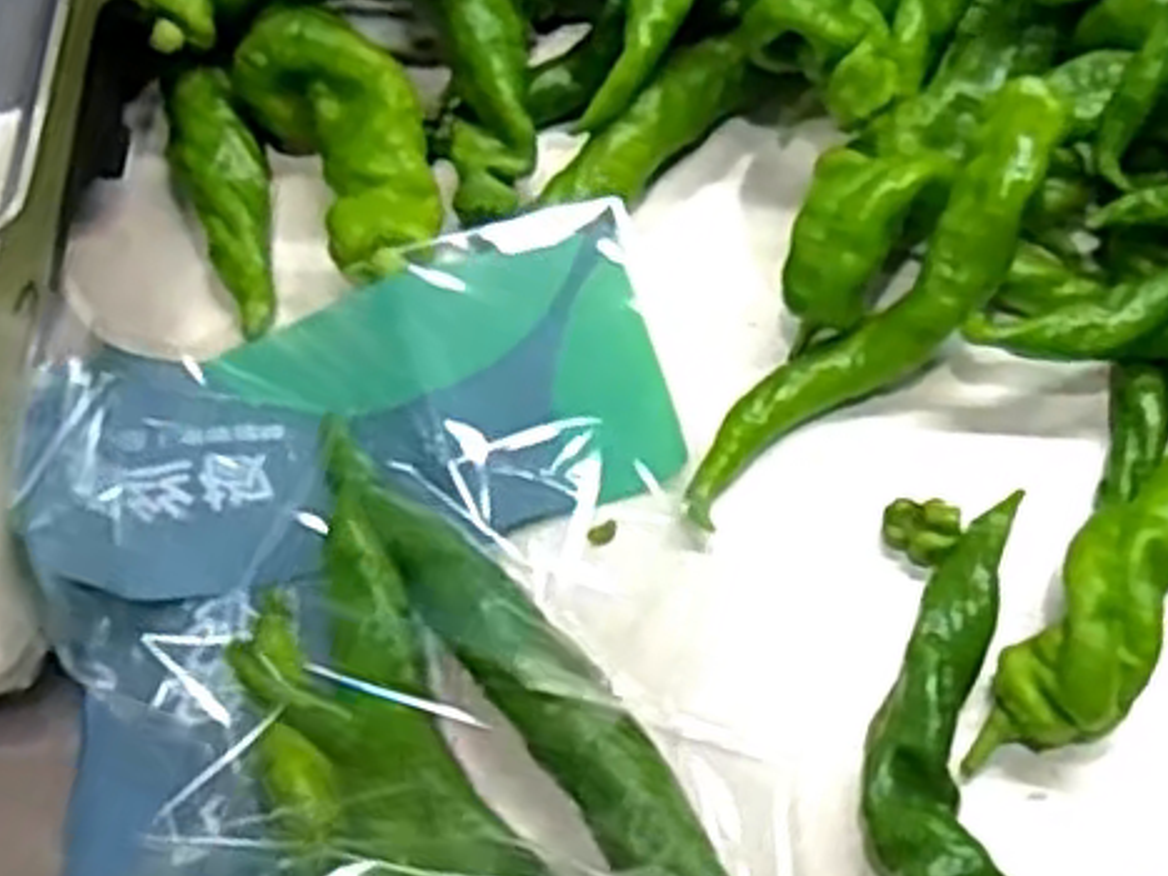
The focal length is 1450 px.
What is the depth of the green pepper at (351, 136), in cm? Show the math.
Edge pixels: (273, 8), (414, 250)
Real size ≈ 10.1 cm
Apparent size = √((414 - 273)² + (250 - 8)²) = 280 px
Depth = focal length × real size / apparent size = 1450 × 10.1 / 280 = 52.3 cm
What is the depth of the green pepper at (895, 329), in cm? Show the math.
Edge pixels: (1061, 98), (698, 526)
Real size ≈ 19.1 cm
Apparent size = √((1061 - 698)² + (526 - 98)²) = 561 px
Depth = focal length × real size / apparent size = 1450 × 19.1 / 561 = 49.4 cm
